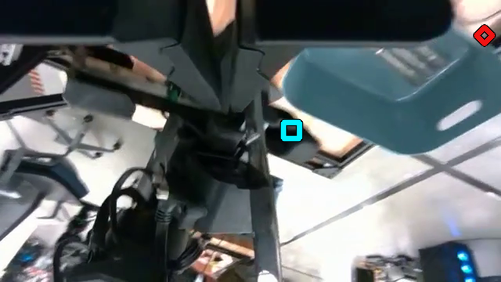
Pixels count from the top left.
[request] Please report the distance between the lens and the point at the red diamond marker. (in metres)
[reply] ~0.365 meters
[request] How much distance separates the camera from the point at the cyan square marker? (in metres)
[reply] ~0.212 meters
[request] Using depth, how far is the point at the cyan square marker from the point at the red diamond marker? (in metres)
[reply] ~0.371 meters
